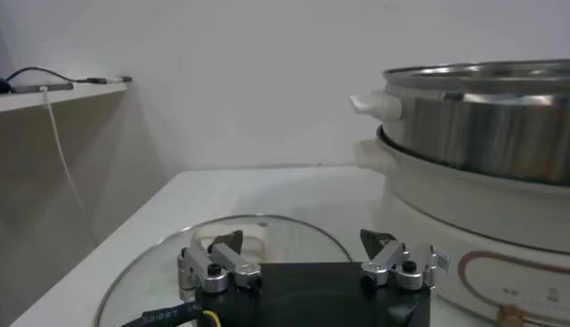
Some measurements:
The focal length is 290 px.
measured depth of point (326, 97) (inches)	25
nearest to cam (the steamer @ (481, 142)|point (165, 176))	steamer @ (481, 142)
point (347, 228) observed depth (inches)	17
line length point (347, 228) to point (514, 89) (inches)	11
